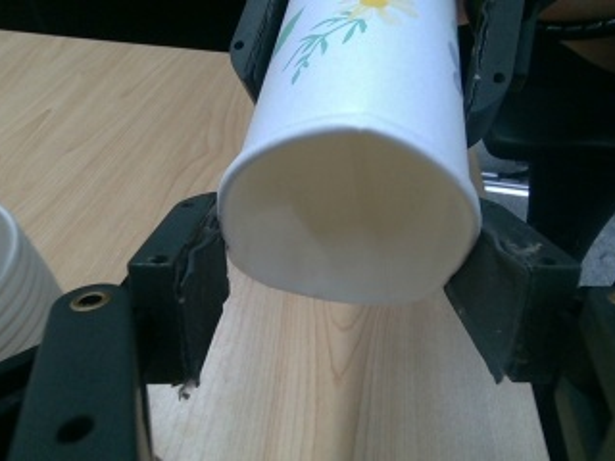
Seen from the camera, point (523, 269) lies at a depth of 74 mm.
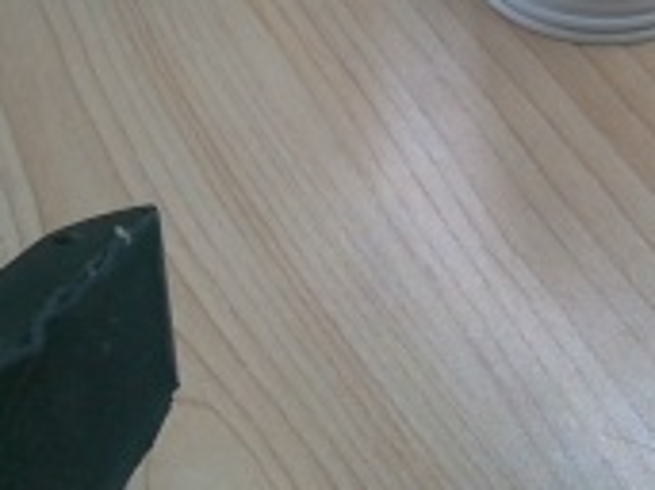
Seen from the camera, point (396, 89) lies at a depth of 204 mm.
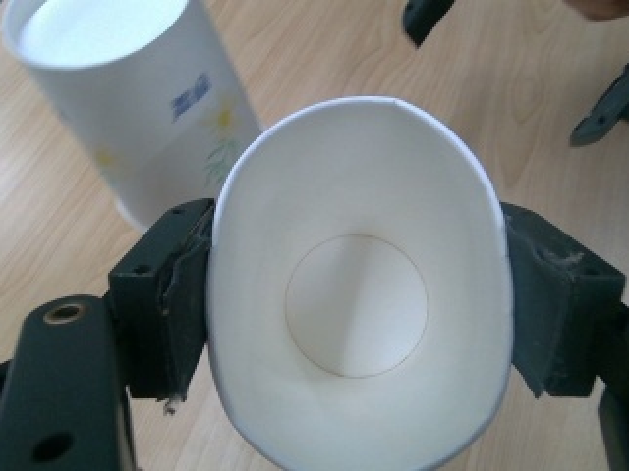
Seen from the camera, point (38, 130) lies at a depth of 341 mm.
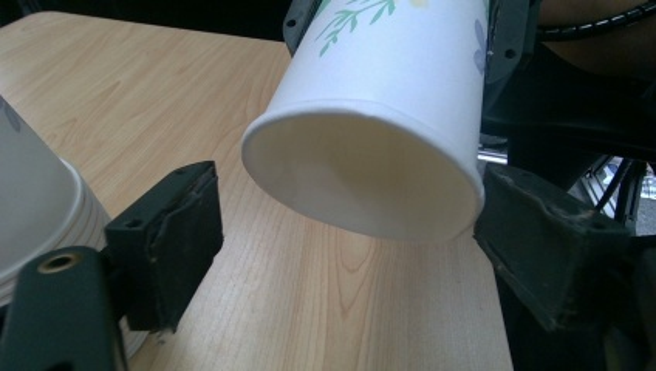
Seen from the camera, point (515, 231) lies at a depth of 85 mm.
